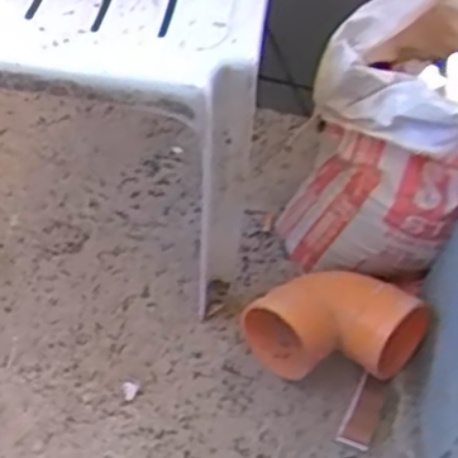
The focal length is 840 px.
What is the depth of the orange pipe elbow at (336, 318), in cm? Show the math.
Opposite edges: (241, 323), (431, 321)
True size ≈ 25.6 cm
Apparent size = √((431 − 241)² + (323 − 321)²) = 190 px
Depth = focal length × true size ÷ apparent size = 840 × 25.6 ÷ 190 = 113.2 cm
